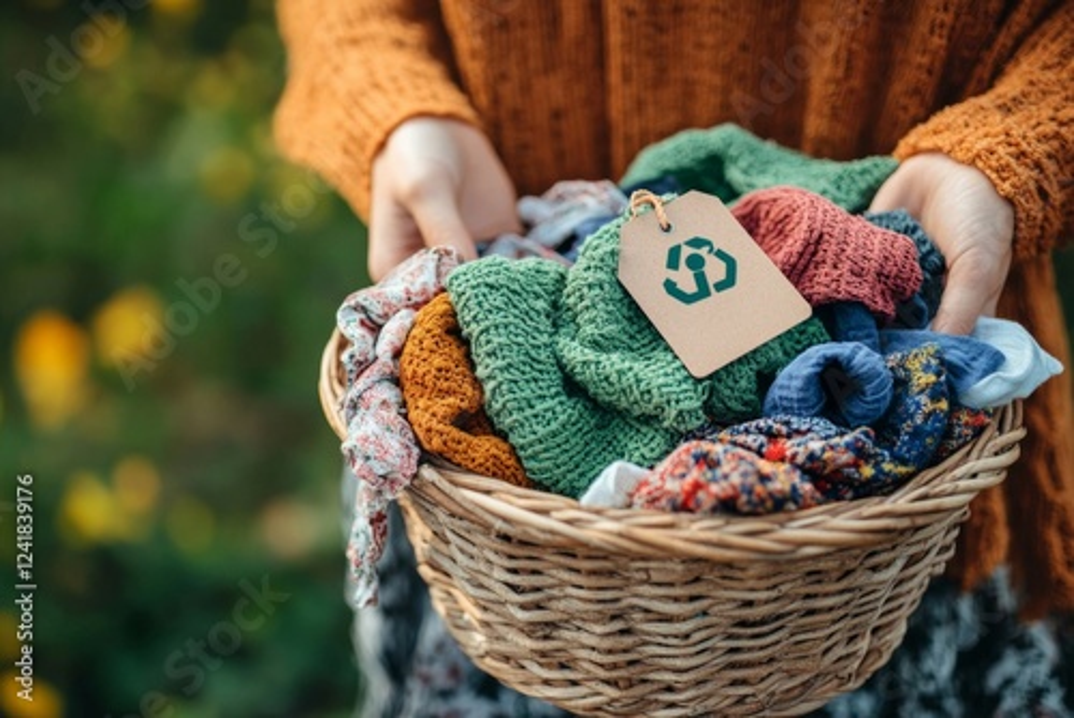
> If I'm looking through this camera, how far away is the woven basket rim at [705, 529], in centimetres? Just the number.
73.3
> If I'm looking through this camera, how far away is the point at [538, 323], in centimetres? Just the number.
83.1
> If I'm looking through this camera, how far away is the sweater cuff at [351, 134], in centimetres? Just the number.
97.6
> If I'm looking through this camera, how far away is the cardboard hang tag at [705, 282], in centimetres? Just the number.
83.5
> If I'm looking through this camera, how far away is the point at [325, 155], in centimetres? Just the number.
100.6
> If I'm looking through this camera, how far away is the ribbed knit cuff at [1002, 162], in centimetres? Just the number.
82.5
